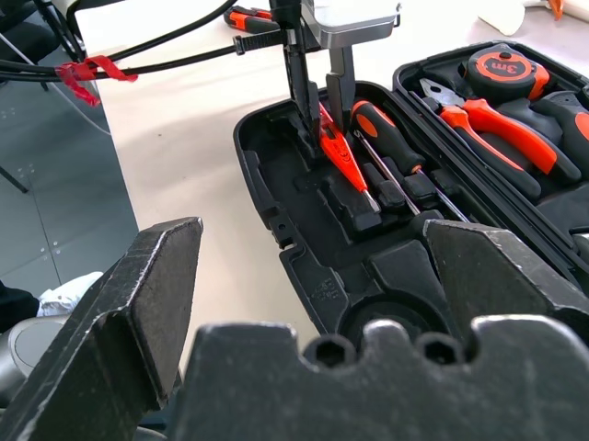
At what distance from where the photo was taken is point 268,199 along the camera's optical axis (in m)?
0.246

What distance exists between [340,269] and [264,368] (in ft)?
0.592

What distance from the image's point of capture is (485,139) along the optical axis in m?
0.273

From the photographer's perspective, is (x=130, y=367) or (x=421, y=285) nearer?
(x=130, y=367)

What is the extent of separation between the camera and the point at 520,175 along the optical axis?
0.781ft

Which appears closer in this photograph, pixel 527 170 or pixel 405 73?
pixel 527 170

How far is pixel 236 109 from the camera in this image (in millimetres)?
339

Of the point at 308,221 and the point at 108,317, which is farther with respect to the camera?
the point at 308,221

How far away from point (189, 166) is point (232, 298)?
12.9 centimetres

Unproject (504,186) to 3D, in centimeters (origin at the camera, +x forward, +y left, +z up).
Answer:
(23.6, -13.9, 2.2)

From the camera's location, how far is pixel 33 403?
0.162 ft

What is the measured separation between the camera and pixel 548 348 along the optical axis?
4.9cm

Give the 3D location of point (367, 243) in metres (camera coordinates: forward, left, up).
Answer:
(0.239, -0.050, -0.016)

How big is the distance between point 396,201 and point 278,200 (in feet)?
0.266

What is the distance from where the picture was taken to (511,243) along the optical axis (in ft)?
0.235

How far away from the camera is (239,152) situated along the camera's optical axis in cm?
27.0

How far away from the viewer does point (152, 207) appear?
276mm

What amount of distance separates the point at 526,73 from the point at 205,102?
0.911ft

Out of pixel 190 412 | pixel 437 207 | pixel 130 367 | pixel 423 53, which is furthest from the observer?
pixel 423 53

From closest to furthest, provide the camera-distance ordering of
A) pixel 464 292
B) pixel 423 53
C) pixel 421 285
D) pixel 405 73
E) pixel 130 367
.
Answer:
pixel 130 367, pixel 464 292, pixel 421 285, pixel 405 73, pixel 423 53

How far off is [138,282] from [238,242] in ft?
0.609

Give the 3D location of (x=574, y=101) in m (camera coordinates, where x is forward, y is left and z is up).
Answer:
(0.278, -0.217, 0.091)

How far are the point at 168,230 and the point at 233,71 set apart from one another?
0.340 metres
